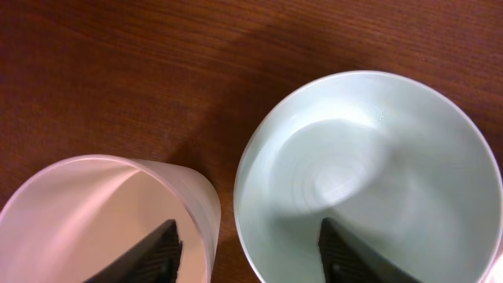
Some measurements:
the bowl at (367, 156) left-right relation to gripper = Right
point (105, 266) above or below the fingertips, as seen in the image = Below
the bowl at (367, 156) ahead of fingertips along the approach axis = 2.8 in
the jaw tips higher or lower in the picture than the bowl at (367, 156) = Lower
